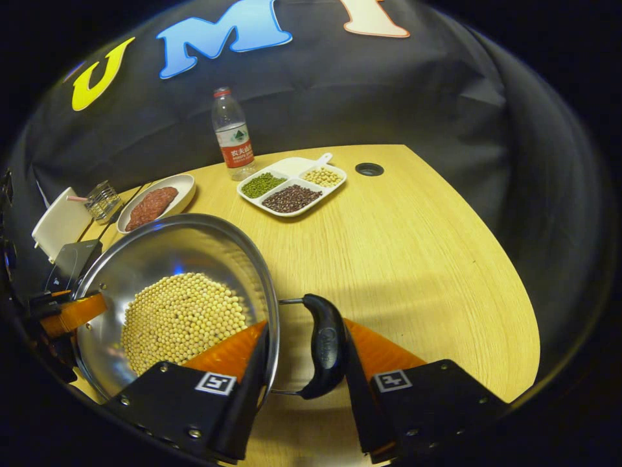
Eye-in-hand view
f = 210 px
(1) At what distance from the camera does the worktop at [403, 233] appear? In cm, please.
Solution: 24 cm
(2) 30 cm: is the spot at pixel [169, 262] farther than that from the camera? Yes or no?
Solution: No
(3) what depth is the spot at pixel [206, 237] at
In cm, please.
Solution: 20 cm
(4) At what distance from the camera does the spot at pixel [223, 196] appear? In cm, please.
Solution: 37 cm
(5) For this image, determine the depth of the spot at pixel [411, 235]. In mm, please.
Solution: 240 mm
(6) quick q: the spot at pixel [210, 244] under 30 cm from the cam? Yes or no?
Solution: Yes
